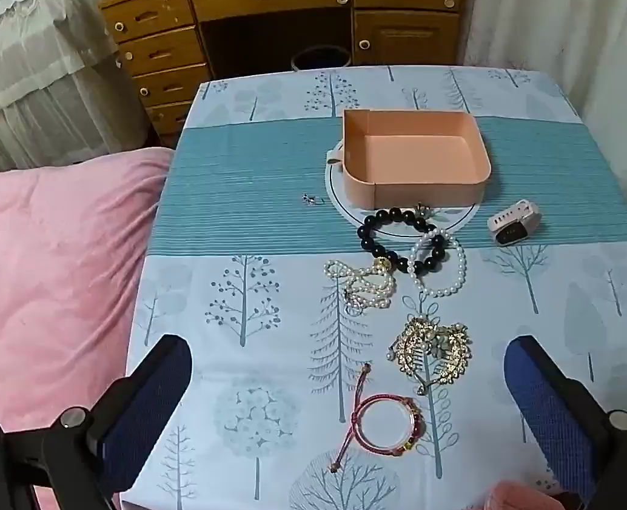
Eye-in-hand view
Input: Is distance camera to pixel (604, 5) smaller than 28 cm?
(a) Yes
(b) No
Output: b
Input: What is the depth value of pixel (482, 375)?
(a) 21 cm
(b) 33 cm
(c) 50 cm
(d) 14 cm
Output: b
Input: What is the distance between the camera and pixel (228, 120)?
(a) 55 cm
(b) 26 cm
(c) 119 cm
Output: a
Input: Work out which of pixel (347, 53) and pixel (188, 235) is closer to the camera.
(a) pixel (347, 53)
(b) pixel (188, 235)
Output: b
